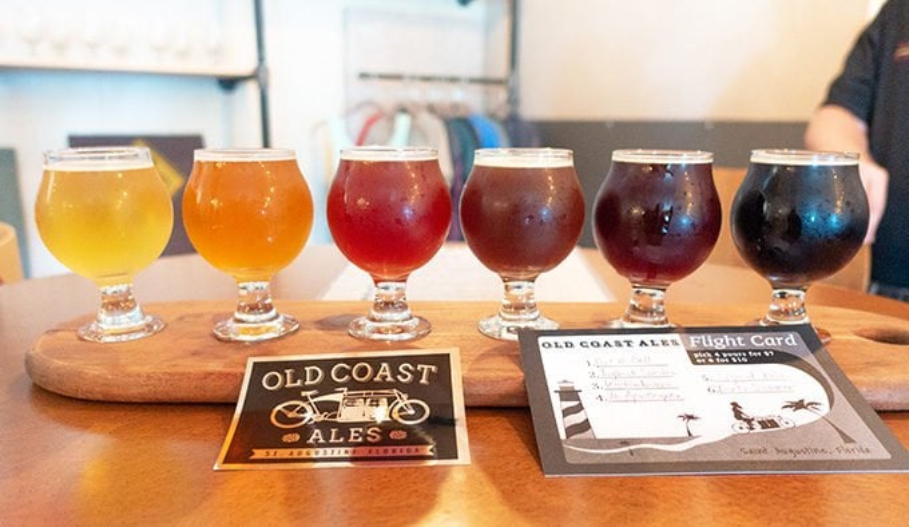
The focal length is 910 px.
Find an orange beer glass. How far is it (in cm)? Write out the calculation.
Location: (249, 229)
Edges: (241, 149), (258, 340)
Size in the image = √((258 − 241)² + (340 − 149)²) = 192 px
Physical size ≈ 9.9 cm
Distance from the camera = focal length × physical size / size in the image = 910 × 9.9 / 192 = 46.9 cm
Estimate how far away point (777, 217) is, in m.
0.454
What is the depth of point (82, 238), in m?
0.461
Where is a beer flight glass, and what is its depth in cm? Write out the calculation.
Location: (106, 229)
Edges: (90, 147), (127, 340)
Size in the image = √((127 − 90)² + (340 − 147)²) = 197 px
Physical size ≈ 10.0 cm
Distance from the camera = focal length × physical size / size in the image = 910 × 10.0 / 197 = 46.2 cm
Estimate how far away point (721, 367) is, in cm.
42.3
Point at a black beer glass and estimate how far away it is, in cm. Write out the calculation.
Location: (798, 224)
Edges: (781, 323), (812, 151)
Size in the image = √((812 − 781)² + (323 − 151)²) = 175 px
Physical size ≈ 8.7 cm
Distance from the camera = focal length × physical size / size in the image = 910 × 8.7 / 175 = 45.2 cm
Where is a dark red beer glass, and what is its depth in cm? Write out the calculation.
Location: (389, 229)
Edges: (388, 149), (389, 340)
Size in the image = √((389 − 388)² + (340 − 149)²) = 191 px
Physical size ≈ 9.8 cm
Distance from the camera = focal length × physical size / size in the image = 910 × 9.8 / 191 = 46.7 cm
